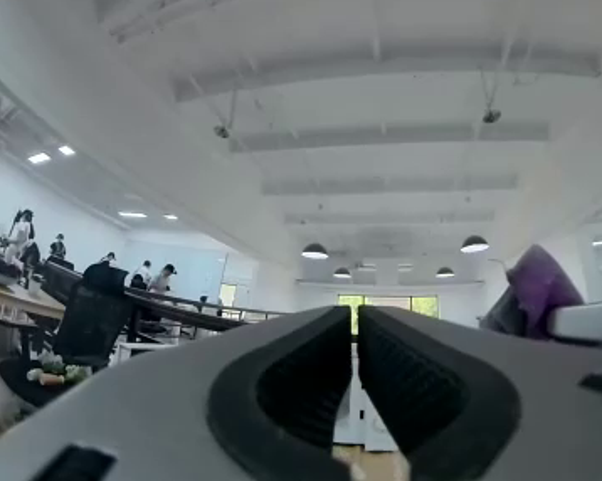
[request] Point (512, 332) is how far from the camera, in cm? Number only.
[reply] 17.9
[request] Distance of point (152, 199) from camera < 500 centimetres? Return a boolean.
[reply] true
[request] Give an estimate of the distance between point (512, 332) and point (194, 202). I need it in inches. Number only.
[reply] 178.1
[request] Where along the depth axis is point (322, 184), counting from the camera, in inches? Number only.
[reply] 212.5
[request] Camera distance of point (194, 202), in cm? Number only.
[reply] 419.1
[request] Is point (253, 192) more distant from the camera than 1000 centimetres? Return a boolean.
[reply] false
